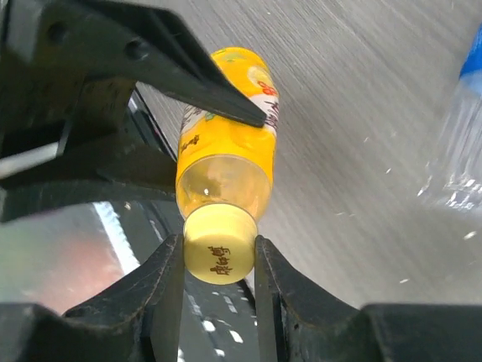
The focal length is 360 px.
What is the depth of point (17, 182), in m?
0.159
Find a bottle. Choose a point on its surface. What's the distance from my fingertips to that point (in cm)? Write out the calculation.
Where the fingertips would meet: pixel (219, 243), depth ≈ 14.9 cm
Bottle: pixel (226, 149), depth ≈ 17.2 cm
Ahead = object depth − fingertip depth = 17.2 − 14.9 = 2.3 cm
Right of the fingertips ≈ 0.3 cm
Down from the fingertips ≈ -4.2 cm
Straight-line distance = √(ahead² + right² + down²) = √(2.3² + 0.3² + (-4.2)²) = 4.8 cm
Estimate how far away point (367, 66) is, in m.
0.331
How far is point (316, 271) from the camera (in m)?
0.342
